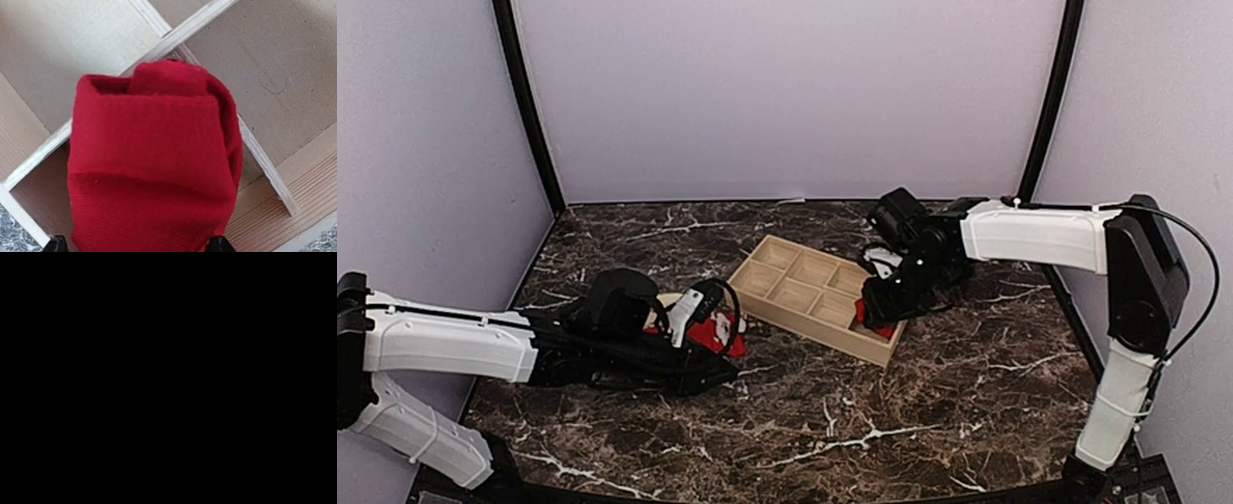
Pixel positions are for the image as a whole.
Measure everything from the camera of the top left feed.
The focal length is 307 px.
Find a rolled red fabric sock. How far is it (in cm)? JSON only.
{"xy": [153, 155], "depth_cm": 7.2}
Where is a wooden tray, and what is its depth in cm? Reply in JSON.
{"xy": [305, 65], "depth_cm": 11.7}
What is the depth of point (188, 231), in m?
0.071
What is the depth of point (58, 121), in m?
0.143
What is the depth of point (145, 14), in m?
0.076
